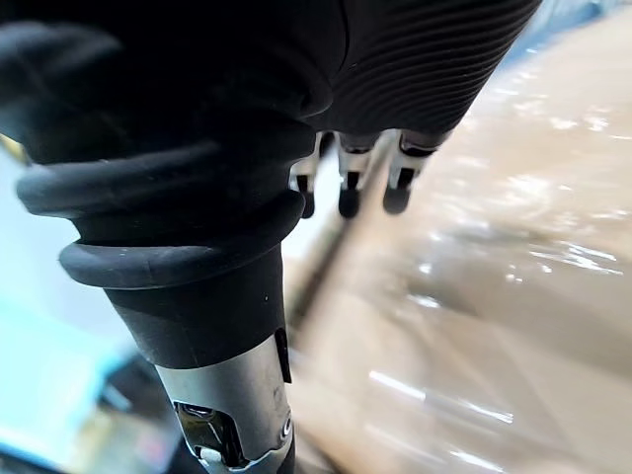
(1) Estimate the distance from the camera to the taped box seen at (x=494, y=248). Give it in cm. Number only.
Solution: 13.5
(2) Depth to pixel (x=558, y=69), please. Give it in cm. Number only.
Solution: 17.1
(3) Tell which is farther away: pixel (x=321, y=440) or pixel (x=265, y=235).
Solution: pixel (x=321, y=440)
(4) Which sits in front relative to the camera, pixel (x=497, y=423) or pixel (x=236, y=325)?
Solution: pixel (x=236, y=325)
(5) the depth at pixel (x=556, y=357), in cm? Number only.
Solution: 10.1
